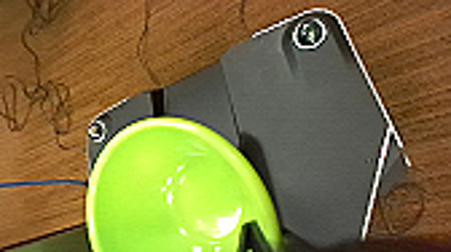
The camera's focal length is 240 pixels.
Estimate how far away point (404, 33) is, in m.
0.539
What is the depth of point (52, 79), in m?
1.068
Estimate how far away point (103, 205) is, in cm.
14.0
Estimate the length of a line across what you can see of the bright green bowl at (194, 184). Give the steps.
Real size ~ 9.7 cm
Edge pixels: (89, 184), (261, 184)
Size in the image = 261 - 89 = 172 px
